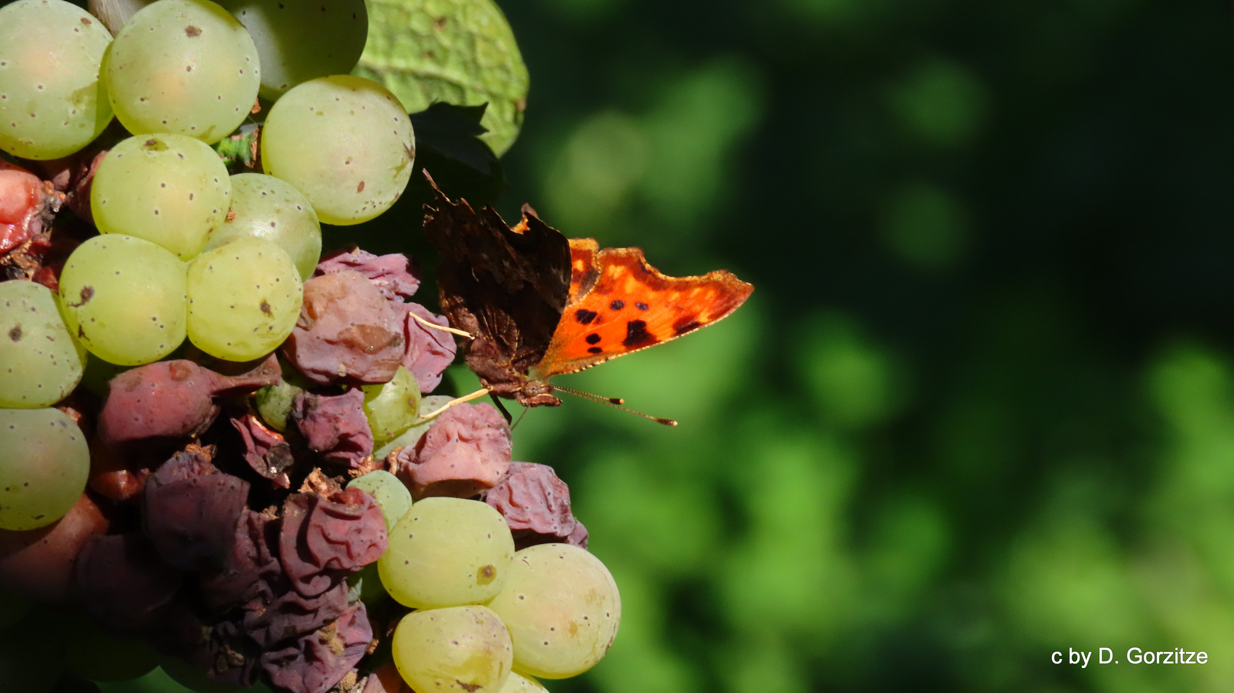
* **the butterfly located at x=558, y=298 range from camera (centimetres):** 12
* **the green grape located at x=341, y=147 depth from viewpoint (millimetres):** 98
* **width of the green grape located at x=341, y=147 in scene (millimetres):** 13
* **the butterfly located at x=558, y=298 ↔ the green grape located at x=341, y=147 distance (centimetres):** 3
